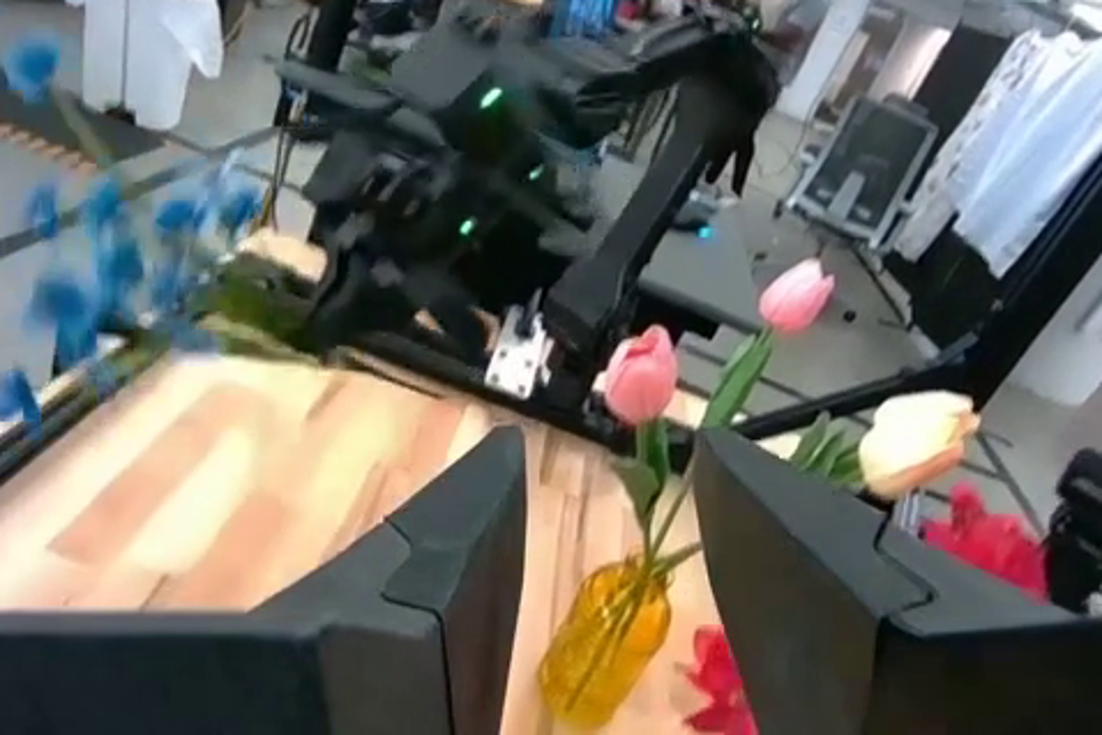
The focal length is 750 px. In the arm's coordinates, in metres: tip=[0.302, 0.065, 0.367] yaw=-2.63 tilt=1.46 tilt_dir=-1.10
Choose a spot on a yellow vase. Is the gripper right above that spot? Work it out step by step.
Yellow vase: at (614, 630)
Where the gripper would land: below the picture
Offset right in the picture: about 0.141 m
Offset up in the picture: about 0.253 m
Picture right, in the arm's axes = (cos(yaw), sin(yaw)) = (cos(-2.63), sin(-2.63)) = (-0.872, -0.490)
Picture up, in the arm's axes = (-sin(yaw), cos(yaw)) = (0.490, -0.872)
Move = offset right * picture right + offset up * picture up = 0.141 * (-0.872, -0.490) + 0.253 * (0.490, -0.872) = (0.001, -0.290) m
Target = tip + move = (0.302, 0.065) + (0.001, -0.290) = (0.303, -0.225) m
Length of the move = sqrt(0.001^2 + (-0.290)^2) = 0.290 m
Lined up (within 0.02 m)? 0.290 >= 0.02, so no
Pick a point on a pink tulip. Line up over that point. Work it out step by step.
Pink tulip: at (639, 385)
Where the gripper would land: below the picture
Offset right in the picture: about 0.061 m
Offset up in the picture: about 0.182 m
Picture right, in the arm's axes = (cos(yaw), sin(yaw)) = (cos(-2.63), sin(-2.63)) = (-0.872, -0.490)
Picture up, in the arm's axes = (-sin(yaw), cos(yaw)) = (0.490, -0.872)
Move = offset right * picture right + offset up * picture up = 0.061 * (-0.872, -0.490) + 0.182 * (0.490, -0.872) = (0.036, -0.189) m
Target = tip + move = (0.302, 0.065) + (0.036, -0.189) = (0.338, -0.124) m
Length of the move = sqrt(0.036^2 + (-0.189)^2) = 0.192 m
Already lined up (within 0.02 m)? 0.192 >= 0.02, so no
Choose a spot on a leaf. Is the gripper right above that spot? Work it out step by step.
Leaf: at (741, 374)
Where the gripper would land: below the picture
Offset right in the picture: about 0.155 m
Offset up in the picture: about 0.301 m
Picture right, in the arm's axes = (cos(yaw), sin(yaw)) = (cos(-2.63), sin(-2.63)) = (-0.872, -0.490)
Picture up, in the arm's axes = (-sin(yaw), cos(yaw)) = (0.490, -0.872)
Move = offset right * picture right + offset up * picture up = 0.155 * (-0.872, -0.490) + 0.301 * (0.490, -0.872) = (0.012, -0.338) m
Target = tip + move = (0.302, 0.065) + (0.012, -0.338) = (0.314, -0.273) m
Length of the move = sqrt(0.012^2 + (-0.338)^2) = 0.338 m
Lined up (within 0.02 m)? 0.338 >= 0.02, so no
